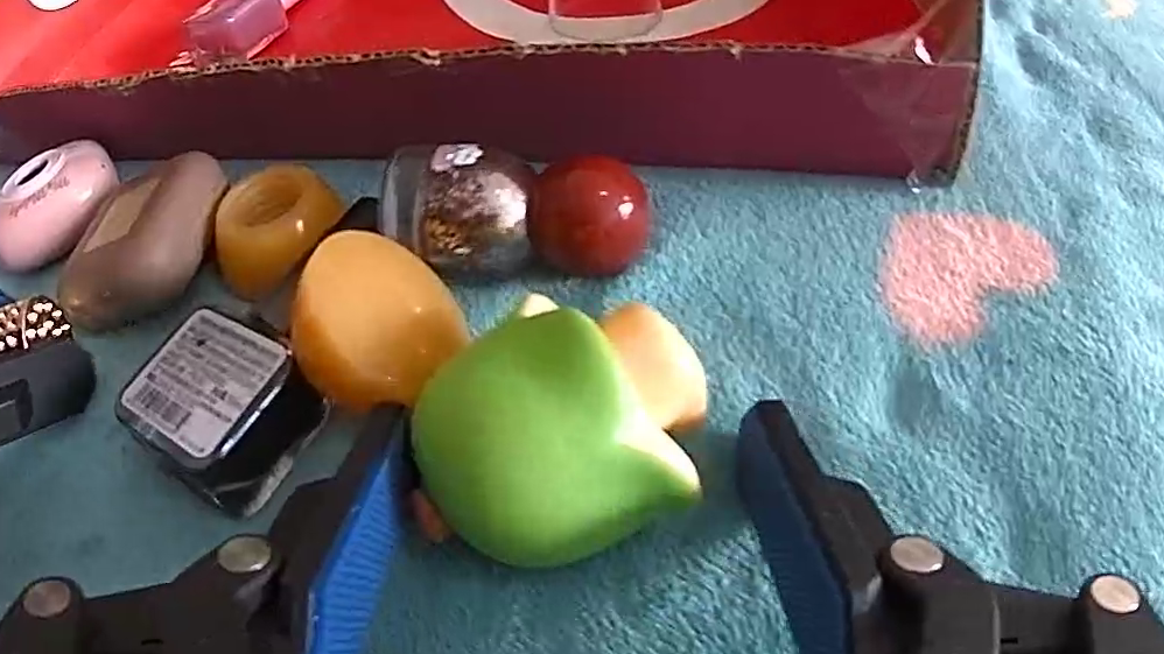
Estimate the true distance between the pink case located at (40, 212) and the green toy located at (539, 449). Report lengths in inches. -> 6.9 in
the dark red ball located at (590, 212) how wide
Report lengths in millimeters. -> 26 mm
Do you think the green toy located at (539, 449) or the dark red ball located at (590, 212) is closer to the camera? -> the green toy
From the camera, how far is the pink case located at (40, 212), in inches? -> 6.7 in
